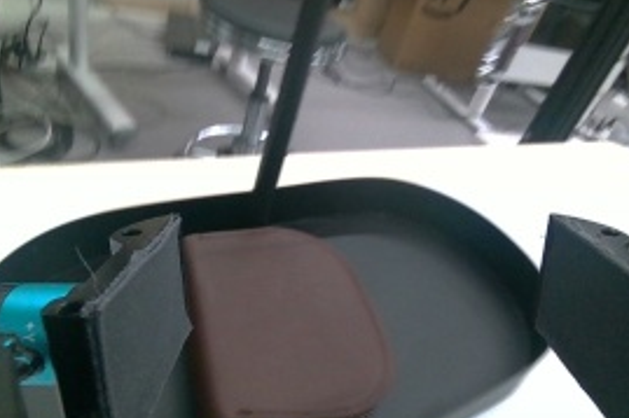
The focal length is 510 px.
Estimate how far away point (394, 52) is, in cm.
262.9
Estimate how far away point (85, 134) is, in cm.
131.5
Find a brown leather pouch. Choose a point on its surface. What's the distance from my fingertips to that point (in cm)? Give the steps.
Where the fingertips would meet: at (364, 271), depth ≈ 11.2 cm
Brown leather pouch: at (291, 365), depth ≈ 20.4 cm
Forward = object depth − fingertip depth = 20.4 − 11.2 = 9.2 cm
Right of the fingertips ≈ -2.1 cm
Down from the fingertips ≈ 4.3 cm
Straight-line distance = √(forward² + right² + down²) = √(9.2² + (-2.1)² + 4.3²) = 10.4 cm
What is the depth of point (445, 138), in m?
2.16
